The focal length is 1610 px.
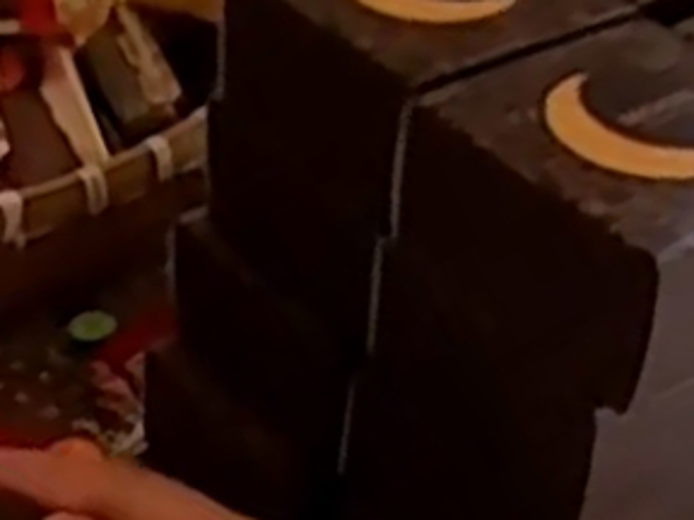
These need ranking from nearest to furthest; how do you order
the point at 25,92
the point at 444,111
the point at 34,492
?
the point at 34,492
the point at 444,111
the point at 25,92

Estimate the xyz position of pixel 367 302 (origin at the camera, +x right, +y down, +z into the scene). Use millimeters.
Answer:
(6, 12, 458)

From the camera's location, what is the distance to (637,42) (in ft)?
1.425

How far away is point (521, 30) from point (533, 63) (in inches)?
0.79

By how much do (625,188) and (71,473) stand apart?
0.143 metres

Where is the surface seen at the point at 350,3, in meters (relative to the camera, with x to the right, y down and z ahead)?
(0.001, -0.071, 0.448)

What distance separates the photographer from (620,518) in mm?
486

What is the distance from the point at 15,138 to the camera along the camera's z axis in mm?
617

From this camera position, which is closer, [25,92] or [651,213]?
[651,213]

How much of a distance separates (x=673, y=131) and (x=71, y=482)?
0.551 feet

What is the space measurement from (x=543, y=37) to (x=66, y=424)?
0.836 ft

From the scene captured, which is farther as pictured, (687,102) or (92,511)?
(687,102)

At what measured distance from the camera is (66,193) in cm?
59.5

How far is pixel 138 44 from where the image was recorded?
2.196 feet

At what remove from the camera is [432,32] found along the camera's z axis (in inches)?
16.99

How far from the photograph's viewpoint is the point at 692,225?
369 millimetres

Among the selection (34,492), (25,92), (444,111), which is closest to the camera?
(34,492)

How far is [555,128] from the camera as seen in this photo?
0.395m

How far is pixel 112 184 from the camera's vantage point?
609 mm

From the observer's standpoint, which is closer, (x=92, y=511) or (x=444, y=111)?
(x=92, y=511)

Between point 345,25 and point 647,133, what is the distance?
90mm

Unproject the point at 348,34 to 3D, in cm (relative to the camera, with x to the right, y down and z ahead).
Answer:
(0.0, -6.0, 43.2)

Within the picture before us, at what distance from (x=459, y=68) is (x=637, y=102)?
0.046m
